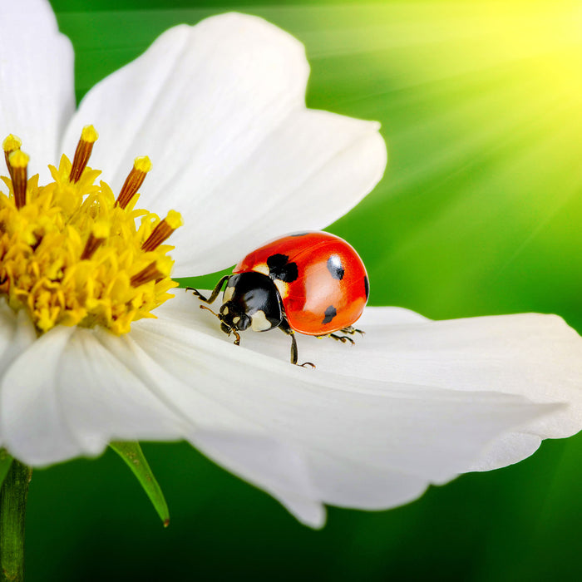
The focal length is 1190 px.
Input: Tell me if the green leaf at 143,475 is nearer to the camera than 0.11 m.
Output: yep
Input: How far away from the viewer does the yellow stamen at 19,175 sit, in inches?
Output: 2.3 in
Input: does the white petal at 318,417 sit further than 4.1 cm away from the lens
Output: yep
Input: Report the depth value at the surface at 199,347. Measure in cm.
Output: 6.0 cm
